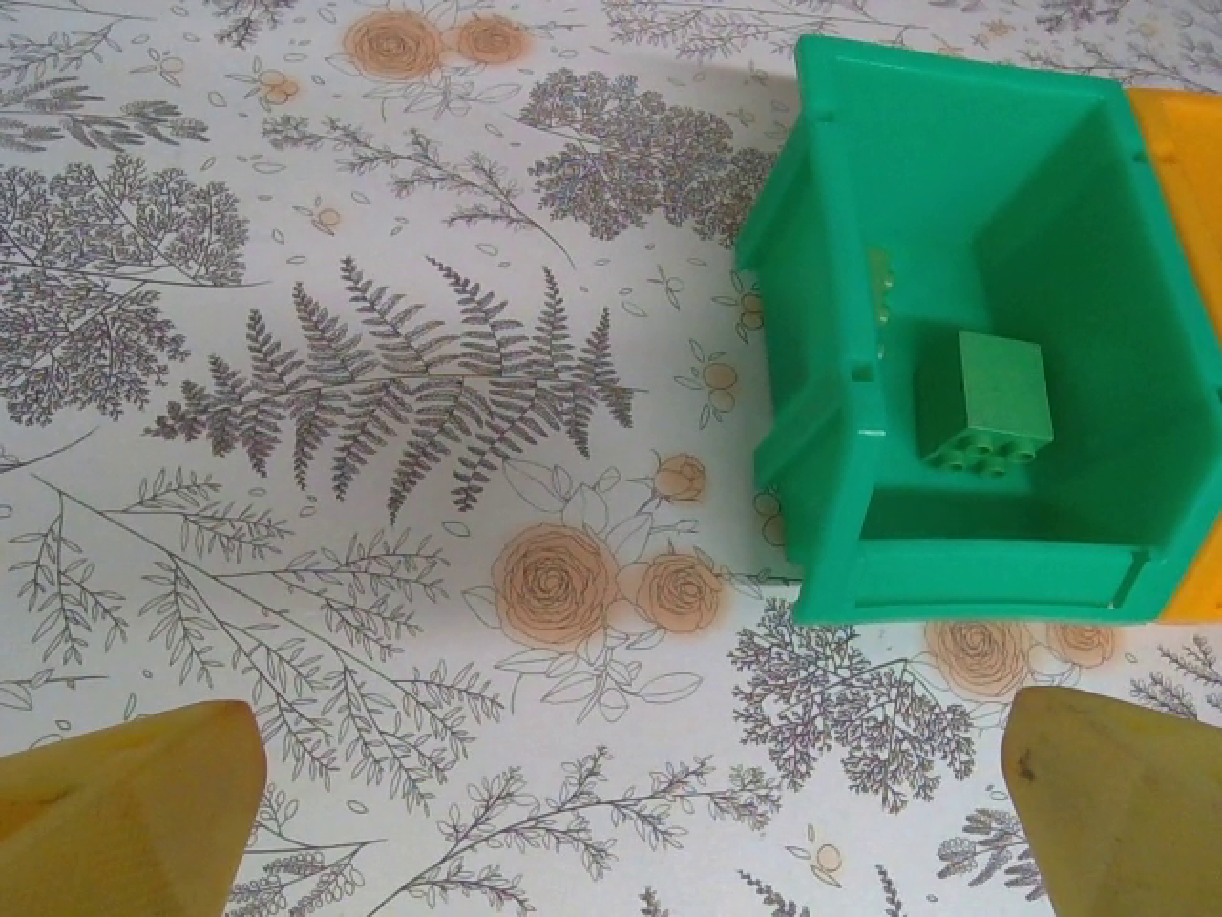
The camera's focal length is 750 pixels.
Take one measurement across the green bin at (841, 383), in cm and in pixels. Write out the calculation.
Real span ~ 18.3 cm
Edge pixels: (979, 62), (979, 618)
Span in the image = 618 - 62 = 556 px
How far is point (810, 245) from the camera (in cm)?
23.6
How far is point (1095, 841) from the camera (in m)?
0.078
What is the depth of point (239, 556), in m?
0.226
